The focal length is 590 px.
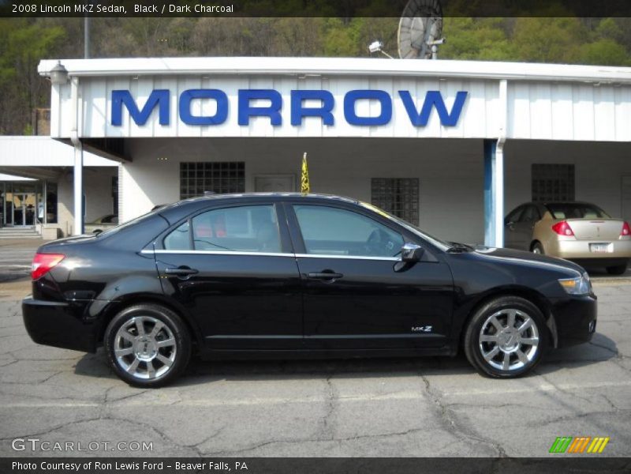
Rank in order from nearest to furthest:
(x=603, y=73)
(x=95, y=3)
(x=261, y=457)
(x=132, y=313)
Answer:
(x=261, y=457)
(x=132, y=313)
(x=603, y=73)
(x=95, y=3)

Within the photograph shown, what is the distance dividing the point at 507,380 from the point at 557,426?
0.98m

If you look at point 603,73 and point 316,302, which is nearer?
point 316,302

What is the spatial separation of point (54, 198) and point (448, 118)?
2752 centimetres

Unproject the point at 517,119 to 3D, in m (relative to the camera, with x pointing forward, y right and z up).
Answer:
(11.52, 3.96, 2.29)

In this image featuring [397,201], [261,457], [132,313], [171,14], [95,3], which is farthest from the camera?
[171,14]

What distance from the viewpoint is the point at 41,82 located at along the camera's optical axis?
2213 inches

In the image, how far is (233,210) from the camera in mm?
4996

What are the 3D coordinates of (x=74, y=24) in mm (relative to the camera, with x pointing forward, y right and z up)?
(46750, -19112, 16860)

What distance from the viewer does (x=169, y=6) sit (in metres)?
20.9

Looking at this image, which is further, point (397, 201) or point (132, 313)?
point (397, 201)

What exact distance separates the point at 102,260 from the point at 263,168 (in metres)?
10.8

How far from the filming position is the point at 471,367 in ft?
17.7

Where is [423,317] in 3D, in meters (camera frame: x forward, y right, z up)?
(4.84, 0.88, -0.66)

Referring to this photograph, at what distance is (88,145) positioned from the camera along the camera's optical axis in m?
12.3

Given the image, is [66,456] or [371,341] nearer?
[66,456]

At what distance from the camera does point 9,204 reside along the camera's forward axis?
32844 millimetres

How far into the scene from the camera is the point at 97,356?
5.80m

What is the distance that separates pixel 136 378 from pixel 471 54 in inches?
1321

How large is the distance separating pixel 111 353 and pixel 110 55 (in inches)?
1363

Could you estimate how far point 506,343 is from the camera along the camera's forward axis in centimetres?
496

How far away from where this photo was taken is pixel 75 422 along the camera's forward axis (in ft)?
13.5

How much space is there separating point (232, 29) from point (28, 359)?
31655mm
